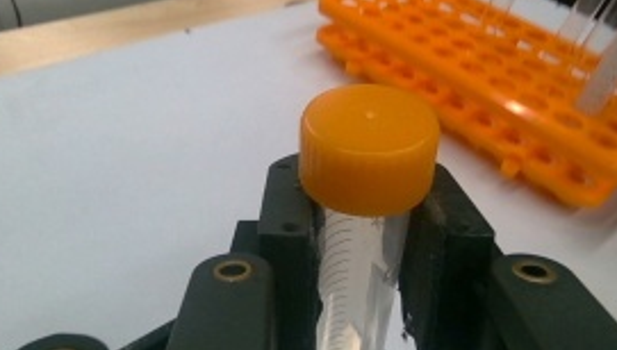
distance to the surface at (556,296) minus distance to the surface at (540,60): -11.0 in
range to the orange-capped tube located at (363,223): 3.3 in
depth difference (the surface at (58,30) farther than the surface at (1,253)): 7.8 in
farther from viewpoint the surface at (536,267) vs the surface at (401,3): the surface at (401,3)
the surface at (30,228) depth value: 9.7 in
